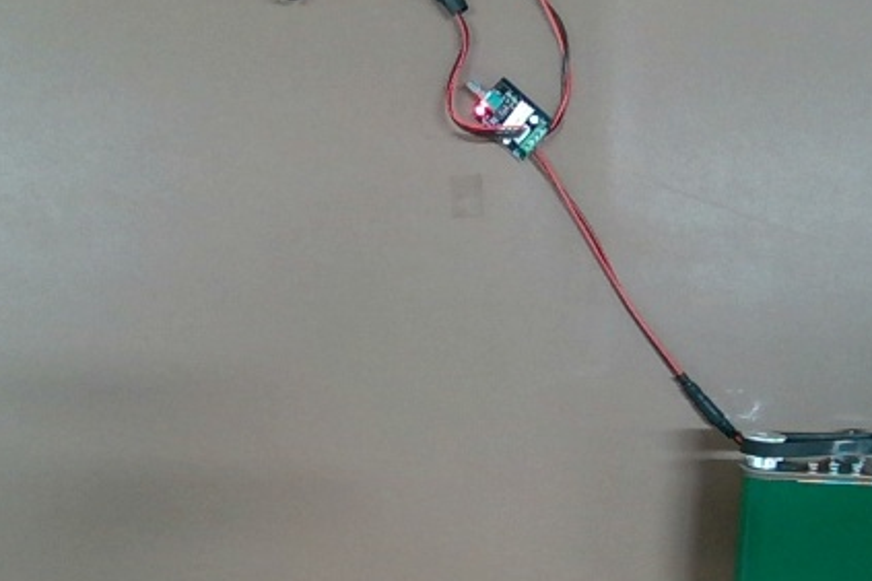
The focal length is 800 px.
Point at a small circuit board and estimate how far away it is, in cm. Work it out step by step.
Pixel: (501, 106)
Opposite edges: (485, 90), (538, 143)
Size in pixels = √((538 - 485)² + (143 - 90)²) = 75 px
True size ≈ 5.1 cm
Distance = focal length · true size / size in pixels = 800 · 5.1 / 75 = 54.4 cm
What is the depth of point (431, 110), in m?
0.56
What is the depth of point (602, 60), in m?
0.56
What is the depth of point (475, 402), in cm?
58.1
